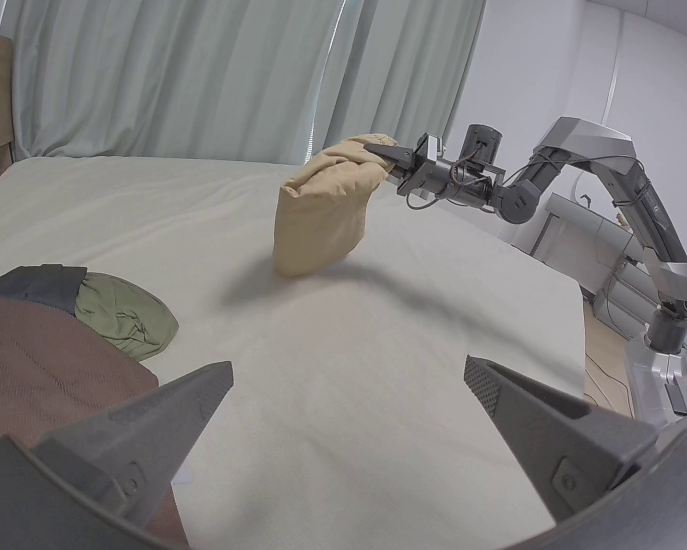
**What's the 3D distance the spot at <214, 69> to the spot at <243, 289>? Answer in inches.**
They're about 41.0 inches apart.

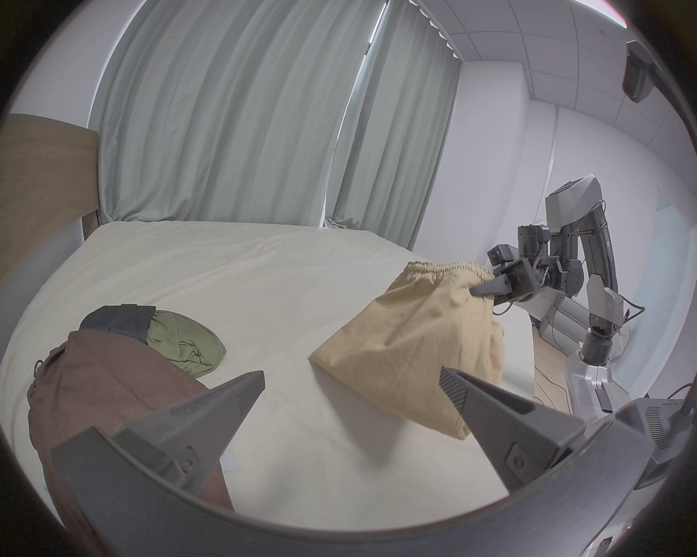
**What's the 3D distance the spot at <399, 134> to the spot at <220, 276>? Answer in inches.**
They're about 69.8 inches apart.

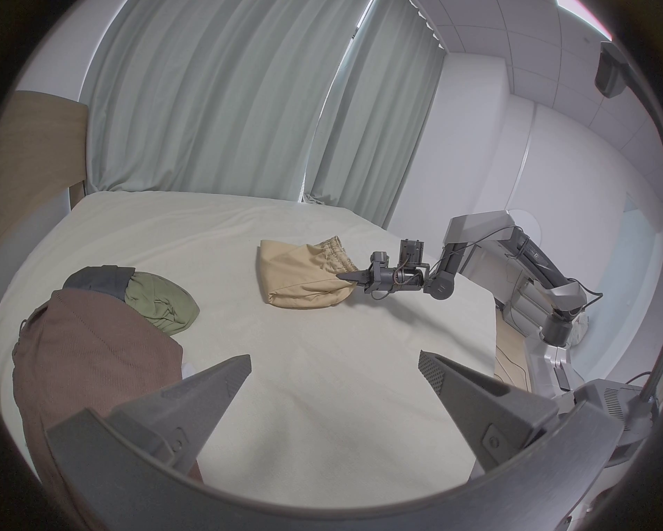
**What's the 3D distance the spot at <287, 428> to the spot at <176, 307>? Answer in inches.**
They're about 9.2 inches apart.

